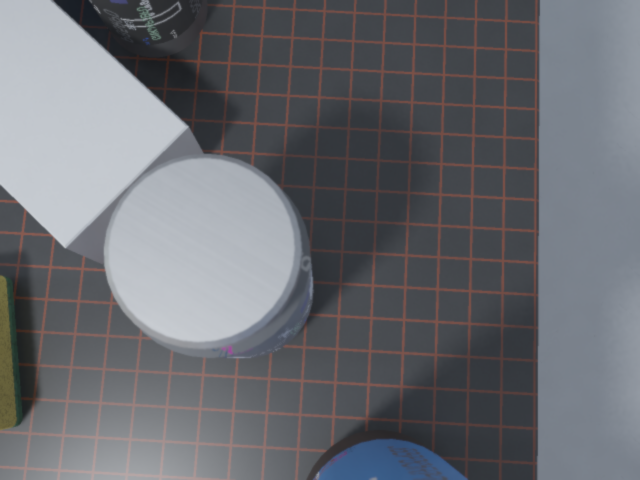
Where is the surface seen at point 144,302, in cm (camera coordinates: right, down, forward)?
(-5.2, 1.9, 20.7)

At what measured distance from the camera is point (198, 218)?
21.1cm

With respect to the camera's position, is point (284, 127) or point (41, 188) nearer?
point (41, 188)

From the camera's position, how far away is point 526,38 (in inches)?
14.55

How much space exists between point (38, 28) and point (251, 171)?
0.535 feet

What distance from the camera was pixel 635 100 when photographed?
1055mm

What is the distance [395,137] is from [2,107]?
0.612 ft

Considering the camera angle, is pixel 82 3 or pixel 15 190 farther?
pixel 82 3

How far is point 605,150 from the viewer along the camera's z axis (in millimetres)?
1042

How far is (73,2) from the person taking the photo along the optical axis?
1.223 ft

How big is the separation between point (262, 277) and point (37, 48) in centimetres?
17.9

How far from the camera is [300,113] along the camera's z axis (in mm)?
363

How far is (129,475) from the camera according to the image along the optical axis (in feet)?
1.089

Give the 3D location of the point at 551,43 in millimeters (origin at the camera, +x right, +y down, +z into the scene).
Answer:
(355, -301, 1070)

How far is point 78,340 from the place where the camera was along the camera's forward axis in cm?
34.3

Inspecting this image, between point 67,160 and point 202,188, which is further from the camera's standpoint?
point 67,160

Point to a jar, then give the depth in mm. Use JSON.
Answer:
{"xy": [210, 258], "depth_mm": 209}

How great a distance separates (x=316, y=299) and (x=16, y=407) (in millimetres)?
152
